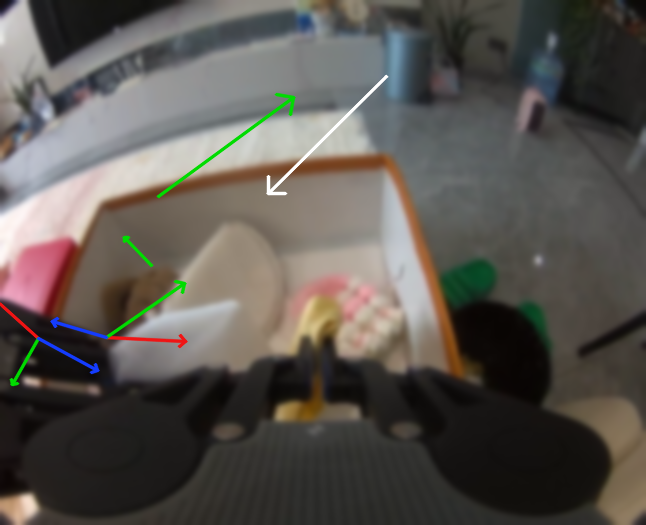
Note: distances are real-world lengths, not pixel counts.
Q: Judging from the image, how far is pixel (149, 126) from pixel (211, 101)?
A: 0.43 metres
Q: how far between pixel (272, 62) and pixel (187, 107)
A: 0.54 metres
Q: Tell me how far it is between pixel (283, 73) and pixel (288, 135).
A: 1.18 metres
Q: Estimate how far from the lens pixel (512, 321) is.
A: 0.49 metres
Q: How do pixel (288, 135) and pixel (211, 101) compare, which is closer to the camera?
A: Pixel (288, 135)
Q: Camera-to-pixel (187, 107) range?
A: 1.40 metres
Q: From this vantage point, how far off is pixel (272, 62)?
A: 1.27 metres
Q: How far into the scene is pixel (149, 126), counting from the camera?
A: 1.44 metres
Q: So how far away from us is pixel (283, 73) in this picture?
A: 1.33 metres
